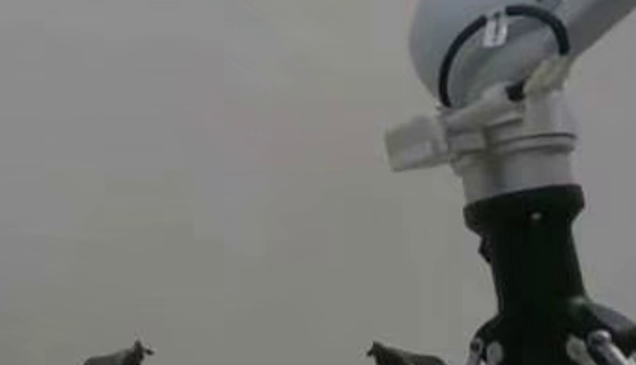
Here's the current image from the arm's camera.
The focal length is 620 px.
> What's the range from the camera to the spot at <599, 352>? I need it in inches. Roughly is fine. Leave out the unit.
14
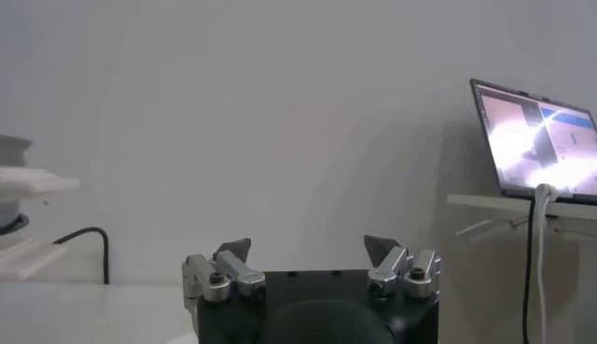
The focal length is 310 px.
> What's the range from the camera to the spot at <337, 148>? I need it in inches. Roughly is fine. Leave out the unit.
25
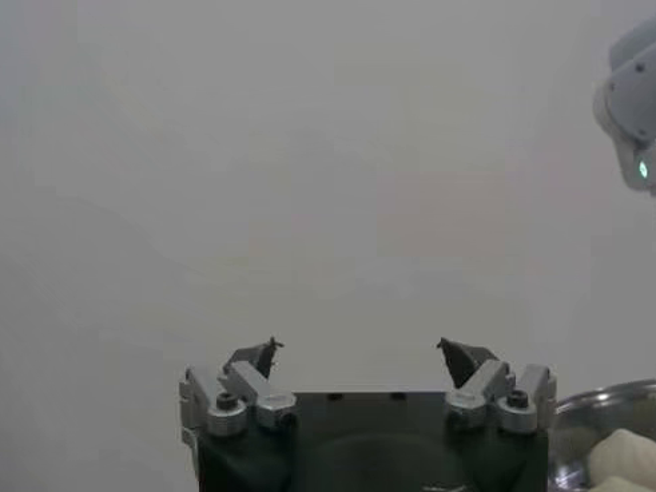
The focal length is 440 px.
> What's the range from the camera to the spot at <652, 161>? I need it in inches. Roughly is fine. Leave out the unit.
12
